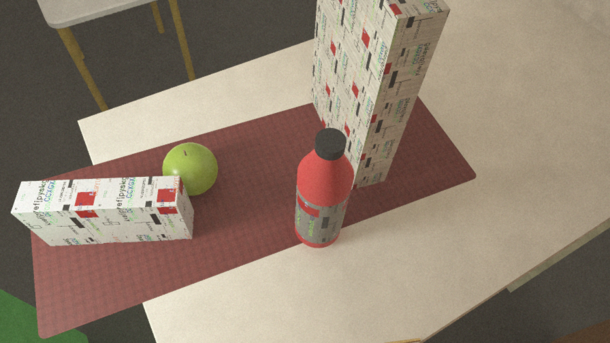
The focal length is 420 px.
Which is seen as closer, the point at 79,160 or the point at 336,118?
the point at 336,118

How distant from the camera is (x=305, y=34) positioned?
204.6 cm

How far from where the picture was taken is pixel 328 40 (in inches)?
20.92

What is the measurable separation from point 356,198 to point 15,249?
4.381 ft

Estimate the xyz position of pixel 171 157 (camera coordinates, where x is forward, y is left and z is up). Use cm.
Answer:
(53.4, 17.0, 1.8)

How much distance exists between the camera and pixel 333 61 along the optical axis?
1.751 feet

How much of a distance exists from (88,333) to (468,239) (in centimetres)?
119.1

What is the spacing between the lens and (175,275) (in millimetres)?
514

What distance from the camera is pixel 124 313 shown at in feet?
4.257

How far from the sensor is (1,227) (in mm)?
1434

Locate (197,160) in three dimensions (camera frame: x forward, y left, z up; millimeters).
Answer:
(532, 137, 13)

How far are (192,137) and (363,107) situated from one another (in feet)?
0.935

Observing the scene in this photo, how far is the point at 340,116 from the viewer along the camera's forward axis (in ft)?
1.842

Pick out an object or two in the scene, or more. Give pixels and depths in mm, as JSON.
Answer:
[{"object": "box", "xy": [105, 209], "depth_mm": 460}, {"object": "bottle", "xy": [323, 190], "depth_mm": 425}]

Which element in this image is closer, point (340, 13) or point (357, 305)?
point (340, 13)

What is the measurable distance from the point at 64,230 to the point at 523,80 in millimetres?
742

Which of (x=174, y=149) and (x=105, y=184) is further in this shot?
(x=174, y=149)

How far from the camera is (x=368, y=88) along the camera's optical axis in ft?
1.464
